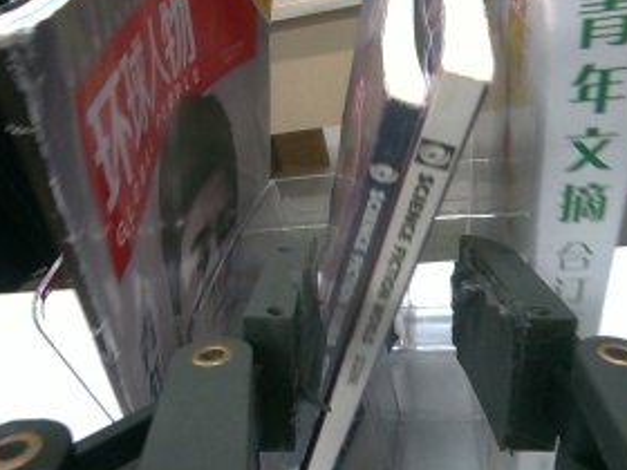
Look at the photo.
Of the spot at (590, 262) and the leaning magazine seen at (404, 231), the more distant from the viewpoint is the spot at (590, 262).
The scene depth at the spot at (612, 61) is 7.7 cm.
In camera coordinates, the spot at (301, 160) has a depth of 202.3 cm.
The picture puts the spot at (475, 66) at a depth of 6.3 cm.
